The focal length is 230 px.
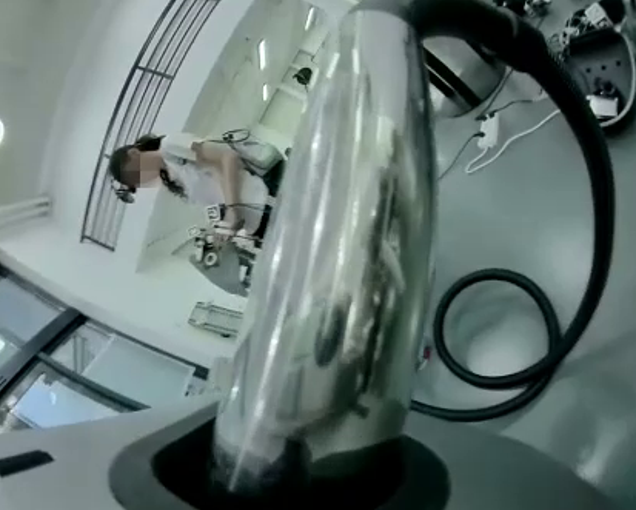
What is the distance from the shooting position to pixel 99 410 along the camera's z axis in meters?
1.461

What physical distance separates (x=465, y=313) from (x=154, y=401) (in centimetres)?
313.3

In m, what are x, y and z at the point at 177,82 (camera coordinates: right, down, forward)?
(-1.954, -2.651, 2.716)

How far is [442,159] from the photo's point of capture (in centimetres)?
137.3

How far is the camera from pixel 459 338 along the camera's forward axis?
0.792 metres

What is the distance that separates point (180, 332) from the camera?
114.13 inches

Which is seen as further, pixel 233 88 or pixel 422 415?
pixel 233 88

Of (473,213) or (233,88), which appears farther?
(233,88)

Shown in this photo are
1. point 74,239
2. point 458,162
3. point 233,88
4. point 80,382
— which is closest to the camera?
point 458,162

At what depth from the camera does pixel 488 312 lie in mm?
740

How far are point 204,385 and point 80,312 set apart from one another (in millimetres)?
2124

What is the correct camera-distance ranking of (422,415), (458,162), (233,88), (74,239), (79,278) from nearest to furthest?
(422,415)
(458,162)
(79,278)
(74,239)
(233,88)

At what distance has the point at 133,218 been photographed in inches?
124.71

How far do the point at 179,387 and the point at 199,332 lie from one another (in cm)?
90.0

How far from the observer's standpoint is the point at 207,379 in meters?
2.768

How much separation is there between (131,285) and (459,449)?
423.3 centimetres

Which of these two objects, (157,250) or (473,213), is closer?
(473,213)

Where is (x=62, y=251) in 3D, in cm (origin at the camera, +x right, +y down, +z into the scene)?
(-417.0, -18.4, 251.7)

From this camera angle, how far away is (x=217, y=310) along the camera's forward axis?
12.029 ft

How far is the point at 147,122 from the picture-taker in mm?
2869

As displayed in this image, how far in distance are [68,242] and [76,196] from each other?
86.3cm

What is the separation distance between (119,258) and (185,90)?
3.027 metres

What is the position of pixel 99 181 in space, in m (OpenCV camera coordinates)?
(-3.628, -1.390, 2.900)
